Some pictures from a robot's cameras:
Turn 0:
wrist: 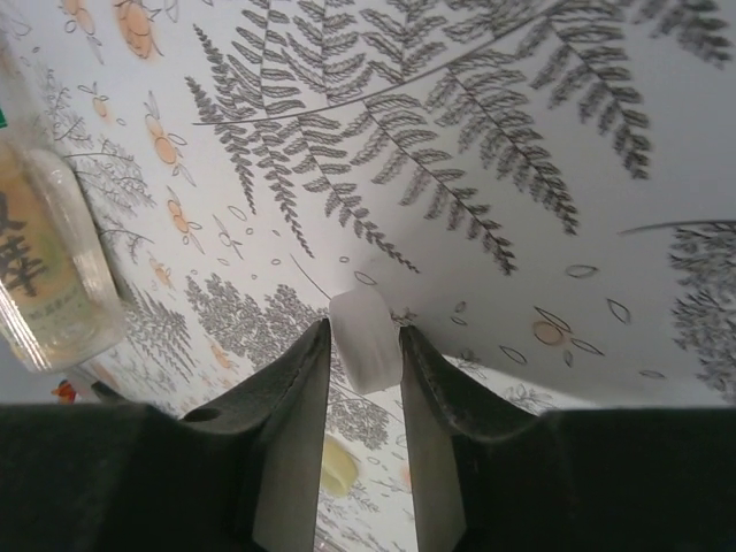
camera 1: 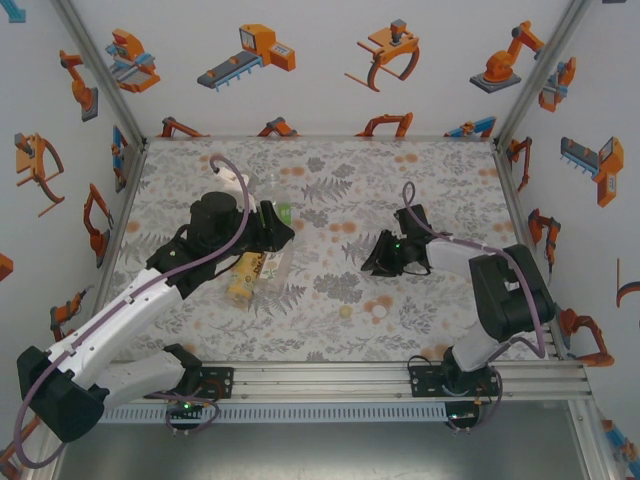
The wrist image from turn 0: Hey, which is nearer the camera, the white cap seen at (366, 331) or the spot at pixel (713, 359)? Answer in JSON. {"value": "spot at pixel (713, 359)"}
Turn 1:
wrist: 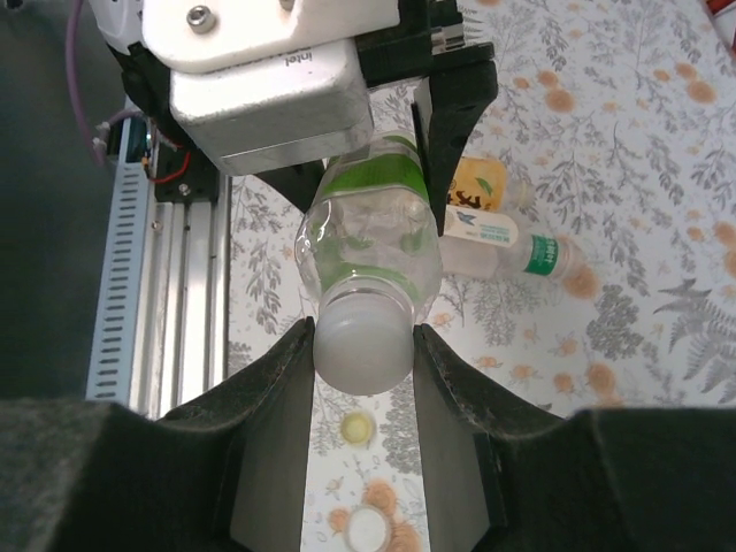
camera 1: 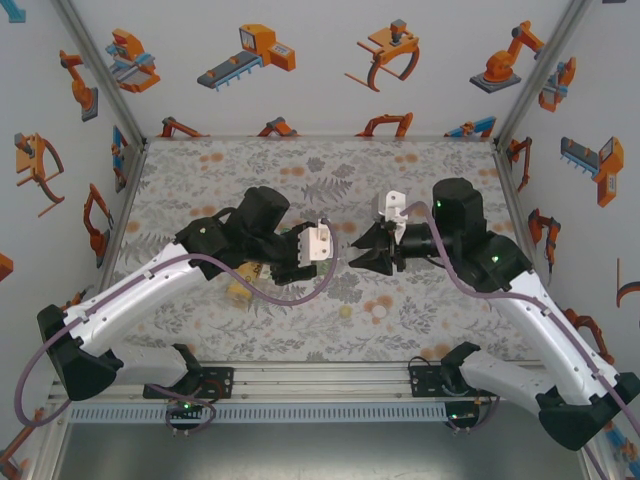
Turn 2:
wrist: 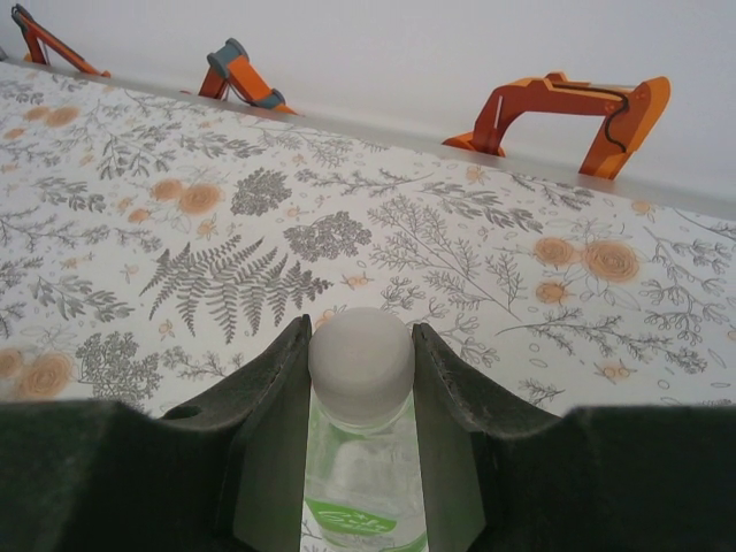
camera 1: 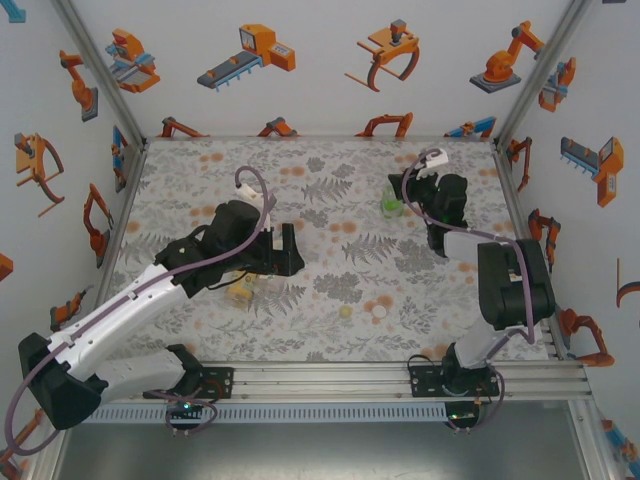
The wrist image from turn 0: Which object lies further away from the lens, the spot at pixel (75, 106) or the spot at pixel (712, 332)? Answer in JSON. {"value": "spot at pixel (75, 106)"}
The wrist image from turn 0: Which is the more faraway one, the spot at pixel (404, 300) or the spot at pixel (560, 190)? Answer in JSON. {"value": "spot at pixel (404, 300)"}
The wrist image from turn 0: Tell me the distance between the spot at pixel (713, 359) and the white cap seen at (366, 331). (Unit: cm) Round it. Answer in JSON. {"value_cm": 9}
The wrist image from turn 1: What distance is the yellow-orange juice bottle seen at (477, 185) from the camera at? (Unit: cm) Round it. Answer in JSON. {"value_cm": 47}
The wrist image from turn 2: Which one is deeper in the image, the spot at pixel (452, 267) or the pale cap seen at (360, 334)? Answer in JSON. {"value": "spot at pixel (452, 267)"}
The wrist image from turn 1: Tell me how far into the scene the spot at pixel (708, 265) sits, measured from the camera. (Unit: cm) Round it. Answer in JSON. {"value_cm": 51}
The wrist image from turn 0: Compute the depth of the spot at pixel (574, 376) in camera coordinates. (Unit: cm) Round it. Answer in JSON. {"value_cm": 12}
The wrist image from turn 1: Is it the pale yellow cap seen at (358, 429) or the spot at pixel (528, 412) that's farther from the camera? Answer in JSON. {"value": "pale yellow cap seen at (358, 429)"}
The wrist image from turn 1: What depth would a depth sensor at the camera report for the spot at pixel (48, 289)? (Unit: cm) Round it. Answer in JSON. {"value_cm": 47}
